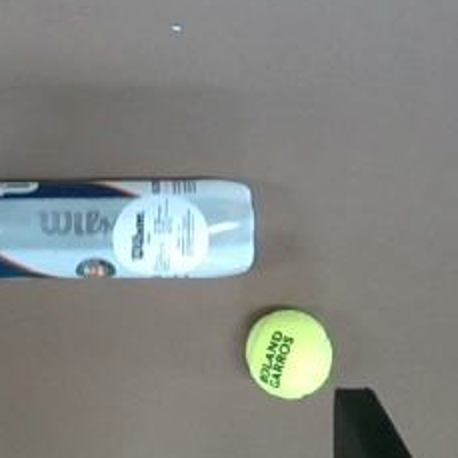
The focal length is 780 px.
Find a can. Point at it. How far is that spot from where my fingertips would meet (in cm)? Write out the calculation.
Where the fingertips would meet: at (107, 402), depth ≈ 16.4 cm
Can: at (95, 227), depth ≈ 56.9 cm
Forward = object depth − fingertip depth = 56.9 − 16.4 = 40.5 cm
Right of the fingertips ≈ -3.6 cm
Down from the fingertips ≈ 1.8 cm
Straight-line distance = √(forward² + right² + down²) = √(40.5² + (-3.6)² + 1.8²) = 40.7 cm
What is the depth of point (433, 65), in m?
0.61
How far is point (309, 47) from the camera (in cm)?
61.0
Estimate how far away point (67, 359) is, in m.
0.66
